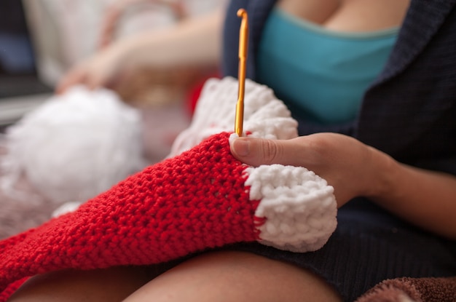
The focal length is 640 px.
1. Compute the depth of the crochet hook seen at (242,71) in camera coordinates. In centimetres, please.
57.8
